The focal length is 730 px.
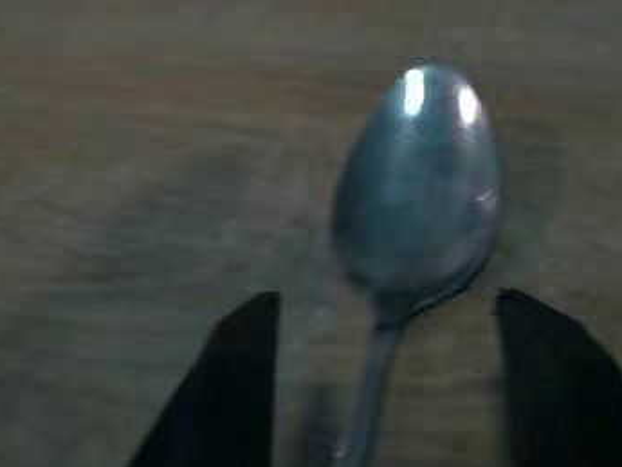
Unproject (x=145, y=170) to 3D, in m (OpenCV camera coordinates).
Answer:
(-0.052, -0.020, 0.227)

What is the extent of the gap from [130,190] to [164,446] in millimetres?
155

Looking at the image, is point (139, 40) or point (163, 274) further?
point (139, 40)

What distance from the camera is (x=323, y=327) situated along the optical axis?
0.169m

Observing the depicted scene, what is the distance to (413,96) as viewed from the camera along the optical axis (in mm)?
164

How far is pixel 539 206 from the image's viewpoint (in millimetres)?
182

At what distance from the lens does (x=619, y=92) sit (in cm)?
20.8

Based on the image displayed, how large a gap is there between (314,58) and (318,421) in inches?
5.60

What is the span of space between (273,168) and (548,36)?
0.101 metres

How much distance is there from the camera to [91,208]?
0.718ft

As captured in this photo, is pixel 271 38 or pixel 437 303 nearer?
pixel 437 303

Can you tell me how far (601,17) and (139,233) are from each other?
0.163m

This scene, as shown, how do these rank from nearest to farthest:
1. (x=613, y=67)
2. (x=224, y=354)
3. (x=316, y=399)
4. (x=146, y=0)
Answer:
(x=224, y=354) < (x=316, y=399) < (x=613, y=67) < (x=146, y=0)

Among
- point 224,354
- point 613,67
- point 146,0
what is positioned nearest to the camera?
point 224,354

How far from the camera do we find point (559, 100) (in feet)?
0.693

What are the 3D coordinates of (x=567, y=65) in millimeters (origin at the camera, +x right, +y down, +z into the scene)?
(79, -52, 223)

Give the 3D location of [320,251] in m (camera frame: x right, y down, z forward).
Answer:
(0.002, 0.004, 0.186)

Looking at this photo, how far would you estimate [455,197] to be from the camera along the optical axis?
0.158 meters

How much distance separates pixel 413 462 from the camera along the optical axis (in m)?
0.143

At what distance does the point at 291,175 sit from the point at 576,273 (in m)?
0.084

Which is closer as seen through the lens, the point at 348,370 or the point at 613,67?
the point at 348,370

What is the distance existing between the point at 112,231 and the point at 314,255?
0.063 meters

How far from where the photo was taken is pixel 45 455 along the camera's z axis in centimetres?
16.1
